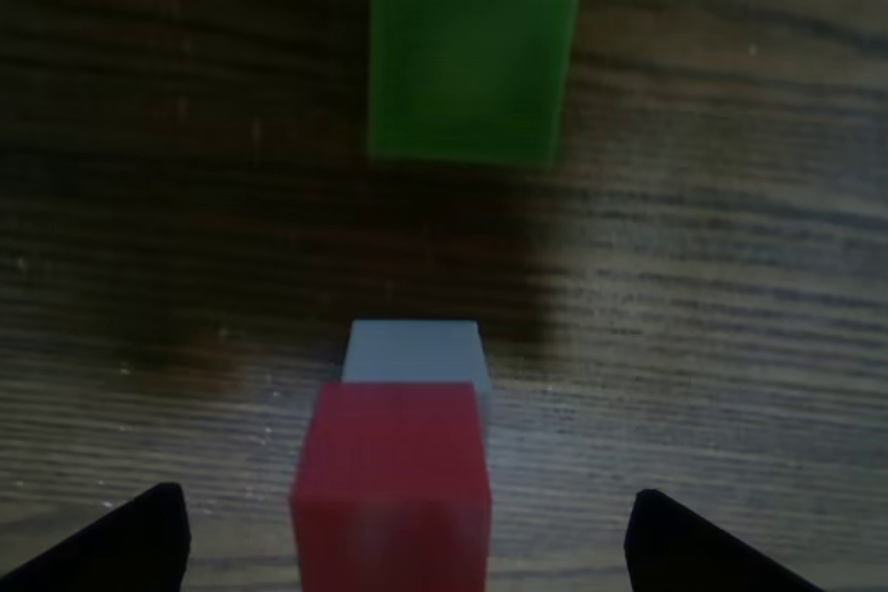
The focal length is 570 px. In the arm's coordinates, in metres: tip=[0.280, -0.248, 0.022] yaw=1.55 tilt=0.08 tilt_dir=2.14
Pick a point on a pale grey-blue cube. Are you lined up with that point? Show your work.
Pale grey-blue cube: pixel (413, 354)
Going straight down, the gripper lands at: (401, 523)
Error right in the image ~ 0.003 m
Error up in the image ~ 0.021 m
Image right, in the arm's axes = (cos(yaw), sin(yaw)) = (cos(1.55), sin(1.55)) = (0.021, 1.000)
Image up, in the arm's axes = (-sin(yaw), cos(yaw)) = (-1.000, 0.021)
Move = error right * image right + error up * image up = 0.003 * (0.021, 1.000) + 0.021 * (-1.000, 0.021) = (-0.021, 0.003) m
New position = tip + move = (0.280, -0.248) + (-0.021, 0.003) = (0.259, -0.245) m
Distance to move = sqrt((-0.021)**2 + 0.003**2) = 0.021 m
Lined up (within 0.02 m)? 0.021 >= 0.02, so no
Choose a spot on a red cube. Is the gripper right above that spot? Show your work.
Red cube: pixel (390, 497)
Going straight down, the gripper lands at: (401, 523)
Error right in the image ~ -0.001 m
Error up in the image ~ 0.021 m
Image right, in the arm's axes = (cos(yaw), sin(yaw)) = (cos(1.55), sin(1.55)) = (0.021, 1.000)
Image up, in the arm's axes = (-sin(yaw), cos(yaw)) = (-1.000, 0.021)
Move = error right * image right + error up * image up = -0.001 * (0.021, 1.000) + 0.021 * (-1.000, 0.021) = (-0.021, -0.001) m
New position = tip + move = (0.280, -0.248) + (-0.021, -0.001) = (0.259, -0.249) m
Distance to move = sqrt((-0.021)**2 + (-0.001)**2) = 0.021 m
Lined up (within 0.02 m)? 0.021 >= 0.02, so no
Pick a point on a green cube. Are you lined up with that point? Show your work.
Green cube: pixel (469, 79)
Going straight down, the gripper lands at: (401, 523)
Error right in the image ~ 0.010 m
Error up in the image ~ 0.069 m
Image right, in the arm's axes = (cos(yaw), sin(yaw)) = (cos(1.55), sin(1.55)) = (0.021, 1.000)
Image up, in the arm's axes = (-sin(yaw), cos(yaw)) = (-1.000, 0.021)
Move = error right * image right + error up * image up = 0.010 * (0.021, 1.000) + 0.069 * (-1.000, 0.021) = (-0.069, 0.011) m
New position = tip + move = (0.280, -0.248) + (-0.069, 0.011) = (0.211, -0.237) m
Distance to move = sqrt((-0.069)**2 + 0.011**2) = 0.070 m
Lined up (within 0.02 m)? 0.070 >= 0.02, so no
